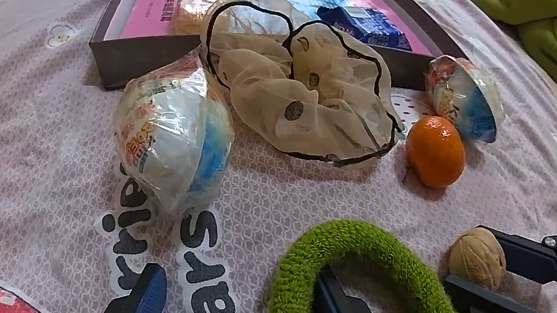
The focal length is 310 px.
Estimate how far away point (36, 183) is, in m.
0.132
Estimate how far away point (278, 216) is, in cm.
13.1
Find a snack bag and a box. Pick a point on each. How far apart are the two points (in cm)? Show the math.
Snack bag: pixel (173, 128), depth ~ 10.0 cm
Box: pixel (132, 43), depth ~ 16.1 cm
Gap across the image ~ 7.9 cm
Depth gap = 16.1 - 10.0 = 6.1 cm
Total distance = sqrt(gap across the image**2 + depth gap**2) = sqrt(7.9**2 + 6.1**2) = 10.0 cm
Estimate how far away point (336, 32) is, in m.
0.138
